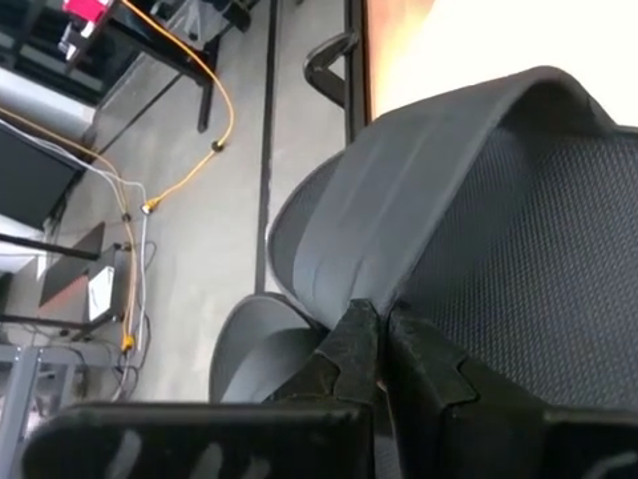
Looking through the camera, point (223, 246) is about 2263 mm away.
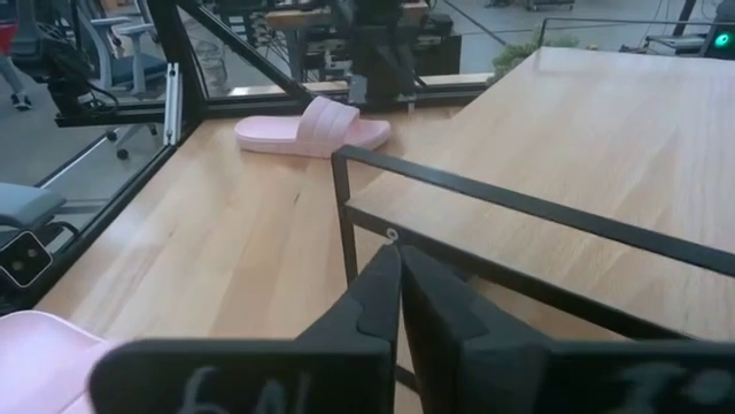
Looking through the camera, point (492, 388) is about 51 mm away.
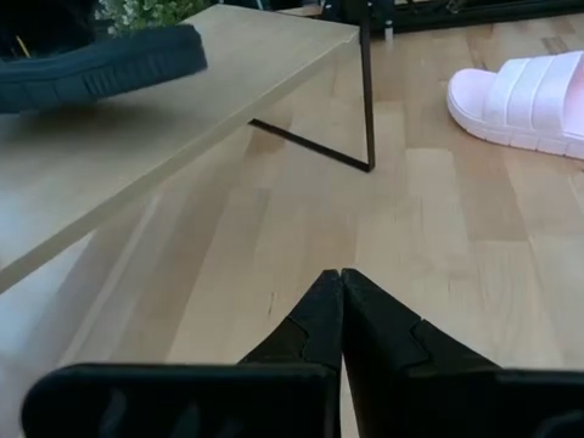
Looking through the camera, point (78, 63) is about 207 mm away.
